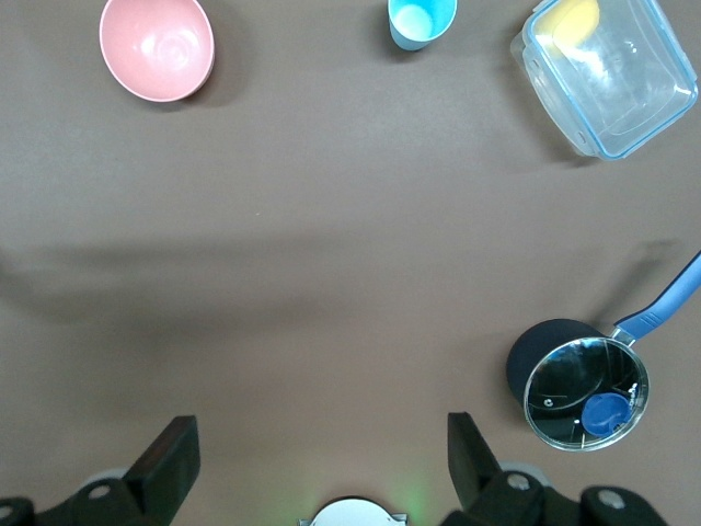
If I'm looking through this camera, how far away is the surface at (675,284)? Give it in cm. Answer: 53
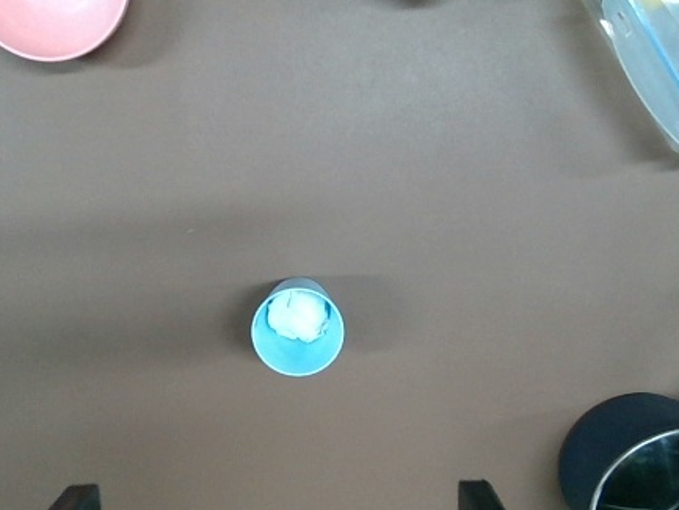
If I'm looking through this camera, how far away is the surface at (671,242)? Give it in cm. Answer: 58
